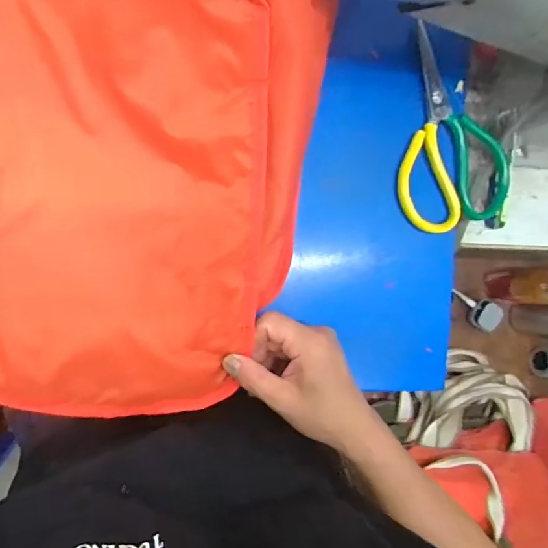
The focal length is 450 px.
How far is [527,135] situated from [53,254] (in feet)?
1.57

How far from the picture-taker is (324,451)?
0.38 meters

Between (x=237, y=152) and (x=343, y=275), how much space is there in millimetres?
177

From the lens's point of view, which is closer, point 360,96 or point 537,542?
point 360,96

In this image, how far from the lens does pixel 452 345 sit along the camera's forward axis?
1.08 metres

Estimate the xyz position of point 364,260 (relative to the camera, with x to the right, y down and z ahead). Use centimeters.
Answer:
(8.4, -1.2, 46.5)

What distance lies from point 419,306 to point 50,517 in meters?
0.38

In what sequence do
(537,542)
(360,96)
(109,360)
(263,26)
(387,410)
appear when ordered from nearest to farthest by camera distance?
1. (263,26)
2. (109,360)
3. (360,96)
4. (387,410)
5. (537,542)

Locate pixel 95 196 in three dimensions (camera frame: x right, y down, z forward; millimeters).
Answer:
(-145, -61, 346)

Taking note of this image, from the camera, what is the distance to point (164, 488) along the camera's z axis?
1.013ft

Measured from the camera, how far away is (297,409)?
36.9 centimetres

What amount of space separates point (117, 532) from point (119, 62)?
0.32 metres

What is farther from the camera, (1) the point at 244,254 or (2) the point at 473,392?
(2) the point at 473,392

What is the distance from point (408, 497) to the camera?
38.7 centimetres

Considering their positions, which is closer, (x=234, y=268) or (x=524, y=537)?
(x=234, y=268)

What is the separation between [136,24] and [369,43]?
0.820ft

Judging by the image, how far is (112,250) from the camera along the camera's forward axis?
0.35 metres

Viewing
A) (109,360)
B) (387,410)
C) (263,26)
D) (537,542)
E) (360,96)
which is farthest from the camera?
(537,542)

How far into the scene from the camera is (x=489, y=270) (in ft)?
3.31

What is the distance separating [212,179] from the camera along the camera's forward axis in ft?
1.16

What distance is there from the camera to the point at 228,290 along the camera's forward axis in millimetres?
370

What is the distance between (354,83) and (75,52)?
0.887ft

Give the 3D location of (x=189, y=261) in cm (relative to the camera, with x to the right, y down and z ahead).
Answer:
(-7.2, -0.9, 36.2)
